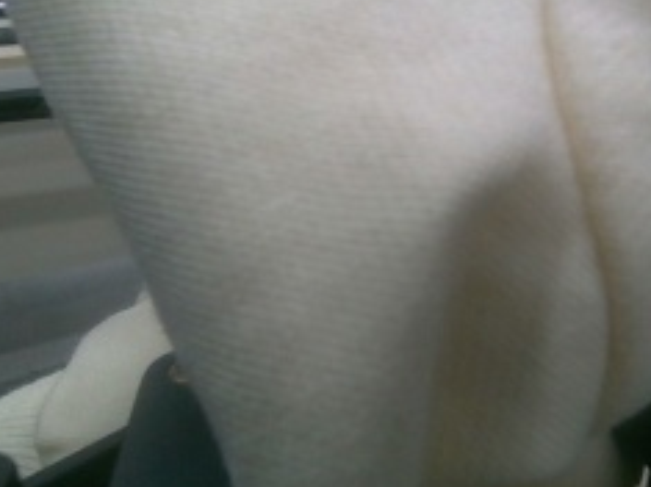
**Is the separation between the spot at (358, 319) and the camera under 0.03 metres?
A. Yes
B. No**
B

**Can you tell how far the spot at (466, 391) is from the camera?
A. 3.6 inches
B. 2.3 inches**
B

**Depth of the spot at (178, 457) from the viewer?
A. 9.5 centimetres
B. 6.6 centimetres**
B

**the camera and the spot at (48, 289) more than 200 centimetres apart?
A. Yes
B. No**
B

